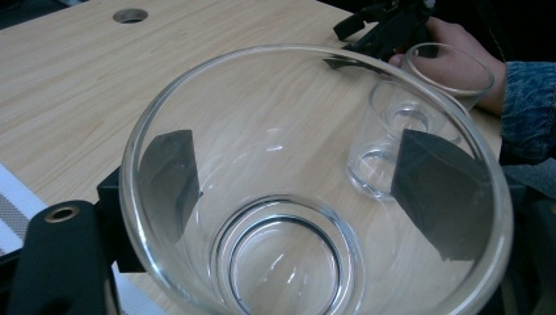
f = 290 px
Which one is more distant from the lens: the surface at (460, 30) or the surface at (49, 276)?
The surface at (460, 30).
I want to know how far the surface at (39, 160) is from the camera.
0.251m.
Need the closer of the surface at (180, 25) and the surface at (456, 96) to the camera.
The surface at (456, 96).
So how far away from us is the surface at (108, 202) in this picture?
0.074m.
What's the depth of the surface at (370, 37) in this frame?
0.319m.
